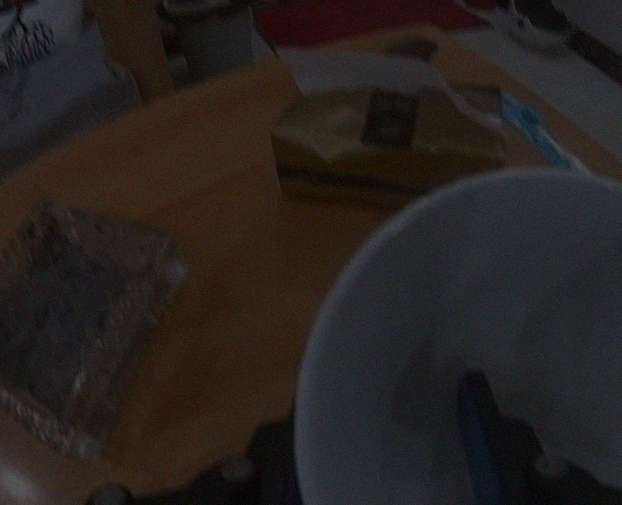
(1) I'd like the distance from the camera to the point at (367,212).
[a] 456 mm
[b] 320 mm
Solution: [b] 320 mm
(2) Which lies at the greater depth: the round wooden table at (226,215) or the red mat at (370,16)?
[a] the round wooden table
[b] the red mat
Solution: [b] the red mat
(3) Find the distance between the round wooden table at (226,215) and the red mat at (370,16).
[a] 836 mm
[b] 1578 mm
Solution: [b] 1578 mm
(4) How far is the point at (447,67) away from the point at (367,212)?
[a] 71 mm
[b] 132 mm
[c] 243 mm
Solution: [c] 243 mm
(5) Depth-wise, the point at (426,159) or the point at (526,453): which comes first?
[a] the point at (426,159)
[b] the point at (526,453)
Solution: [b] the point at (526,453)
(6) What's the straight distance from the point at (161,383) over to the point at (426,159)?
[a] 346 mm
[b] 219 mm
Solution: [b] 219 mm
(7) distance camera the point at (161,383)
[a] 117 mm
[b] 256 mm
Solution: [b] 256 mm
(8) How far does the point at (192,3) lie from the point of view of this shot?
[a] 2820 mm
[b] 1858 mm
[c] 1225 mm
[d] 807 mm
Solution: [c] 1225 mm
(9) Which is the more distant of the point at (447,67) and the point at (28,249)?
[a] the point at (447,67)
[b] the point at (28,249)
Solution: [a] the point at (447,67)
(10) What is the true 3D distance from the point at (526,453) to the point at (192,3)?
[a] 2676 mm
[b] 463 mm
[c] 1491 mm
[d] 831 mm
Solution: [c] 1491 mm
